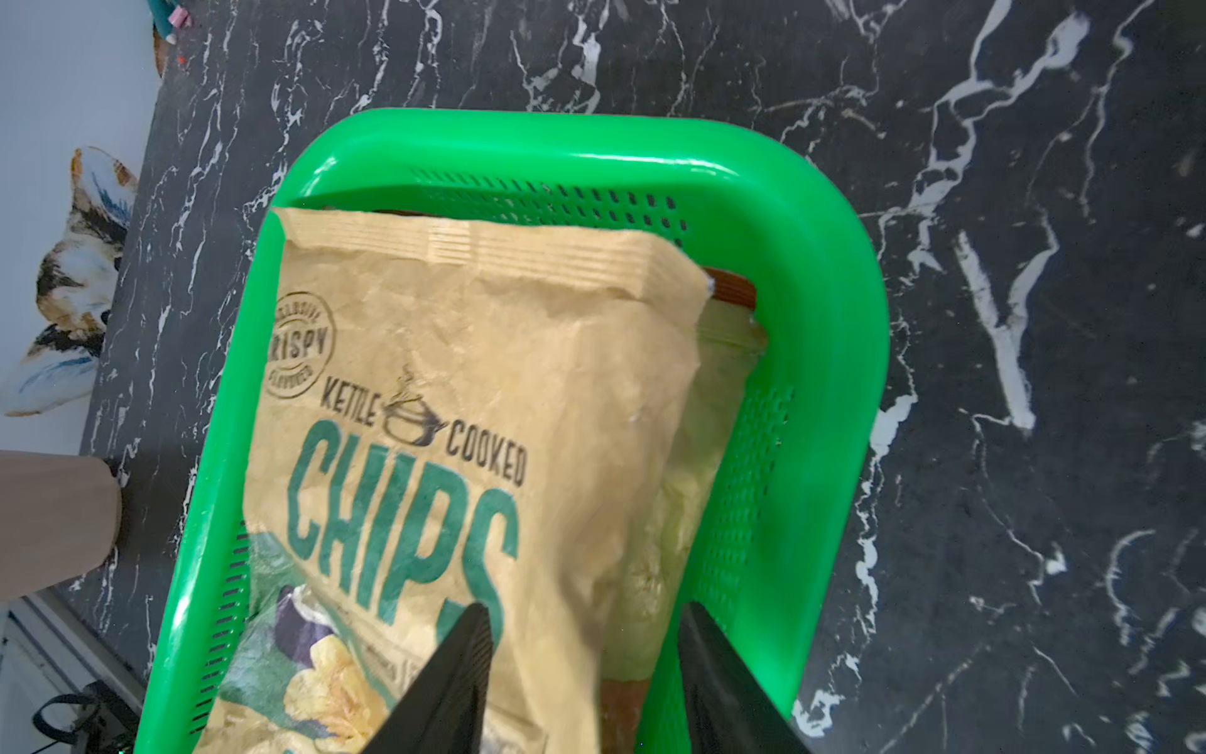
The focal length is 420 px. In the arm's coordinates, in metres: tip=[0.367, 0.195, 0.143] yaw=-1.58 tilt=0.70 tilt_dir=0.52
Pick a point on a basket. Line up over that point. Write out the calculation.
Basket: at (697, 181)
Going straight down, the gripper lands at: (688, 521)
Gap right in the image ≈ 0.021 m
Gap up in the image ≈ 0.116 m
Image right, in the arm's axes = (cos(yaw), sin(yaw)) = (cos(-1.58), sin(-1.58)) = (-0.009, -1.000)
Image up, in the arm's axes = (-sin(yaw), cos(yaw)) = (1.000, -0.009)
Move = gap right × image right + gap up × image up = 0.021 × (-0.009, -1.000) + 0.116 × (1.000, -0.009) = (0.116, -0.022) m
New position = tip + move = (0.367, 0.195) + (0.116, -0.022) = (0.483, 0.173) m
Distance to move = √(0.116² + (-0.022)²) = 0.118 m
Already lined up (within 0.02 m)? 0.118 ≥ 0.02, so no
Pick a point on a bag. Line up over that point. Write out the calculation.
Bag: at (483, 357)
Going straight down, the gripper lands at: (688, 521)
Gap right in the image ≈ -0.051 m
Gap up in the image ≈ 0.064 m
Image right, in the arm's axes = (cos(yaw), sin(yaw)) = (cos(-1.58), sin(-1.58)) = (-0.009, -1.000)
Image up, in the arm's axes = (-sin(yaw), cos(yaw)) = (1.000, -0.009)
Move = gap right × image right + gap up × image up = -0.051 × (-0.009, -1.000) + 0.064 × (1.000, -0.009) = (0.064, 0.050) m
New position = tip + move = (0.367, 0.195) + (0.064, 0.050) = (0.431, 0.245) m
Distance to move = √(0.064² + 0.050²) = 0.081 m
Already lined up (within 0.02 m)? 0.081 ≥ 0.02, so no
